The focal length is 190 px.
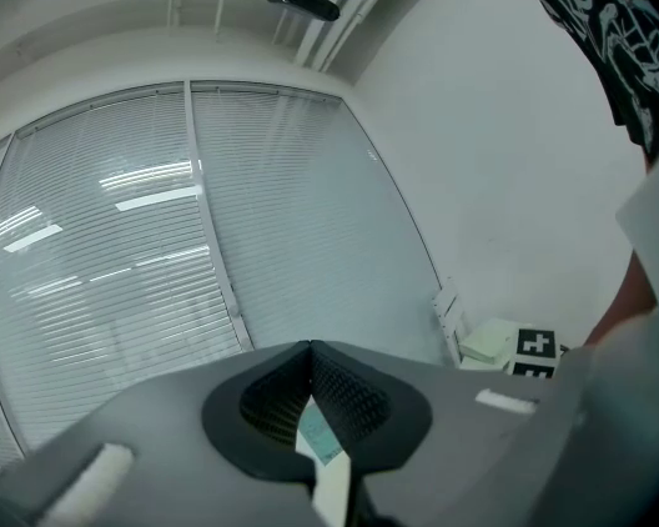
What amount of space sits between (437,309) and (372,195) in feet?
2.345

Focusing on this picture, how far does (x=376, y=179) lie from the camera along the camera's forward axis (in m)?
1.091

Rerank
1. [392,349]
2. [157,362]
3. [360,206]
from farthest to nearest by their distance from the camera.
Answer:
1. [360,206]
2. [392,349]
3. [157,362]

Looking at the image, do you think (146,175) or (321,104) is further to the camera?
(321,104)

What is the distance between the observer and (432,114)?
1003 mm

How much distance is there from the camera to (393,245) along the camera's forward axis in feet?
3.267

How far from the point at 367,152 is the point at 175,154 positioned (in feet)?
3.613

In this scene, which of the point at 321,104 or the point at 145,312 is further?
the point at 321,104

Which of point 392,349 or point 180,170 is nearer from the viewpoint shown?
point 180,170

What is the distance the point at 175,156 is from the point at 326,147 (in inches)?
29.95

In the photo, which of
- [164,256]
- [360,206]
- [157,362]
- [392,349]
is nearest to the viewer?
[157,362]

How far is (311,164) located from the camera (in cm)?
86.3

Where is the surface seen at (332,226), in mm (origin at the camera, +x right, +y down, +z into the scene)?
(15, -163, 822)

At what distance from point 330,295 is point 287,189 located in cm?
48.0

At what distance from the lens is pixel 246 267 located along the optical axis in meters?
0.598

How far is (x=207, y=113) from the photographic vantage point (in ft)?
2.111

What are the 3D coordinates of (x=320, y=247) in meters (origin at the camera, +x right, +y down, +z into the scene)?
(-0.038, -0.063, 0.761)

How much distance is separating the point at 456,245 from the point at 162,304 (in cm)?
146.1

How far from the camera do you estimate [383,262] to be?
921mm

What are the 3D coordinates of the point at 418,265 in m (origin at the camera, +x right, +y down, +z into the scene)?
(0.527, 0.015, 1.066)

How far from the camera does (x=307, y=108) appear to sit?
0.993 metres

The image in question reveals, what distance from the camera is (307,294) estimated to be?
26.92 inches

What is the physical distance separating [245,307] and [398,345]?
701 mm
